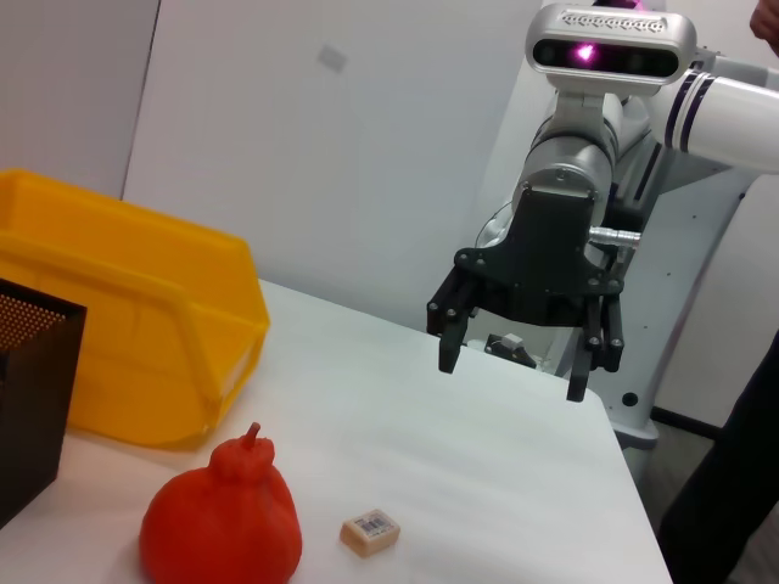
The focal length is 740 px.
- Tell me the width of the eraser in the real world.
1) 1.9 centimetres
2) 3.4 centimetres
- 2
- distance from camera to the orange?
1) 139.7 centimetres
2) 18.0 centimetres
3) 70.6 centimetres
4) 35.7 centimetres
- 4
